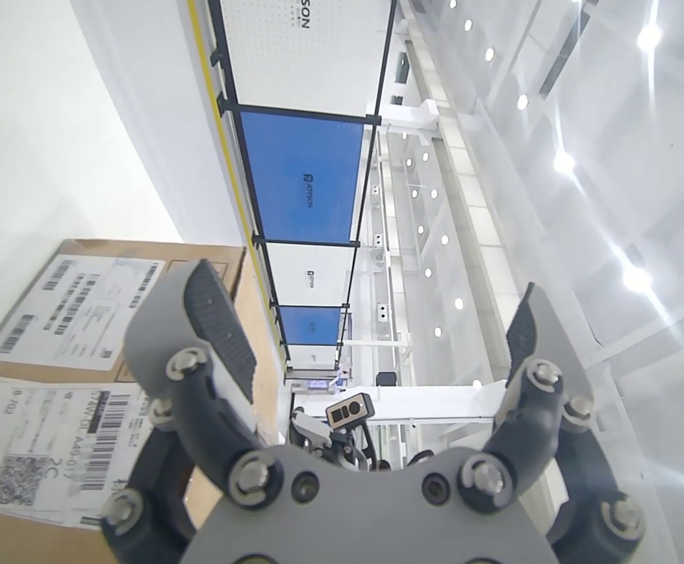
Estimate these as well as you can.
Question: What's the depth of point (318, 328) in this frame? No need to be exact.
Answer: 4.9 metres.

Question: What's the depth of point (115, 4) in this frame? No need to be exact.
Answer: 1.1 metres.

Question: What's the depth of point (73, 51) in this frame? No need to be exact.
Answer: 0.3 metres.

